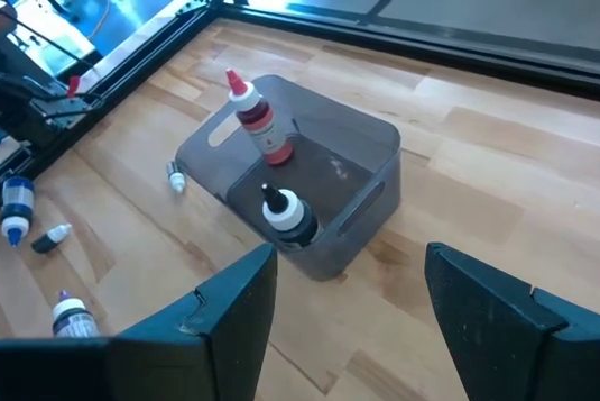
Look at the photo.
How far would the fingers have to move in a straight line to touch the grey translucent tub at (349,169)? 11.3in
Say whether the white-capped dark bottle at (287,219) is left of the gripper. Write 1 for yes and 0 for no. 1
How far is the red-capped bottle at (261,124) in front of your fingers, counting only the direction they point? 11.0in
Looking down the gripper's axis, how far ahead of the tips is the white-capped dark bottle at (287,219)? 5.6in
what's the side-to-side gap from the fingers to the red-capped bottle at (261,124) 3.0in to the left
